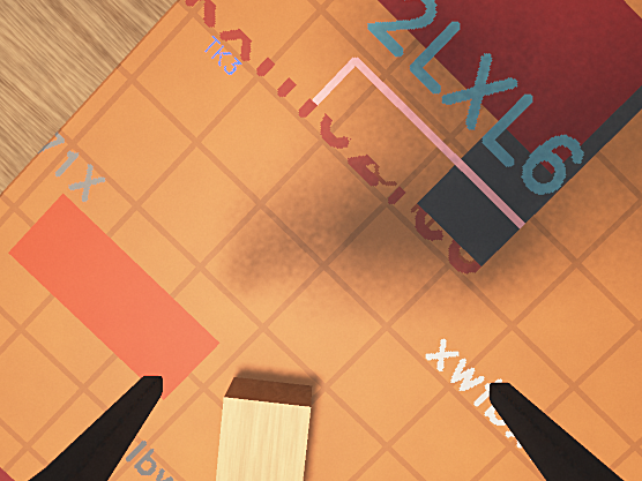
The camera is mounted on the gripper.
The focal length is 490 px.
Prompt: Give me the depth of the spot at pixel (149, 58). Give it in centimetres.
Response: Around 23.2 cm.

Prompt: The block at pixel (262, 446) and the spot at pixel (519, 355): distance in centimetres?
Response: Around 13.0 cm.

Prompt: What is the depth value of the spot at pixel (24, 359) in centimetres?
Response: Around 24.4 cm.

